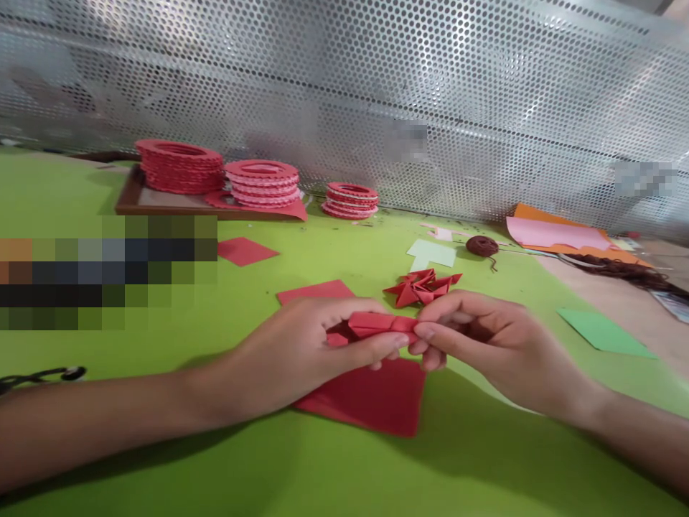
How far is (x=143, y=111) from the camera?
1476mm

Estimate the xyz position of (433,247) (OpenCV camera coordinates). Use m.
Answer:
(0.163, -0.027, 0.396)

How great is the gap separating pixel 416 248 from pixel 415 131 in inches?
48.22

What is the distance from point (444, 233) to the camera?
477 millimetres

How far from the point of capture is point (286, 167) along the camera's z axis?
17.00 inches

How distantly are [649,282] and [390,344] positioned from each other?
0.652 metres

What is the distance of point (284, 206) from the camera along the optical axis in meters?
0.434

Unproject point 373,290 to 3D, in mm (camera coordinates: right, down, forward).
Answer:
(36, 50, 268)

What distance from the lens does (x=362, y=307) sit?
0.134 meters

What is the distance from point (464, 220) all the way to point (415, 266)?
40.8 centimetres

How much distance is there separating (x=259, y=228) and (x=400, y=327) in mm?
325

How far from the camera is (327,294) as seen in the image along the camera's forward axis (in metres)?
0.254

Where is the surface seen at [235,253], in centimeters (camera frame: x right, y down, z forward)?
(-13.7, -0.9, 31.3)

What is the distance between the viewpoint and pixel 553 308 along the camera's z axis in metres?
0.270

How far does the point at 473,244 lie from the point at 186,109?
1.841 meters

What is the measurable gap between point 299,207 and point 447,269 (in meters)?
0.310

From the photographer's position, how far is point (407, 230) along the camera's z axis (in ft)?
1.532

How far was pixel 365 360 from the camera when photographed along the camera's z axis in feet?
0.403
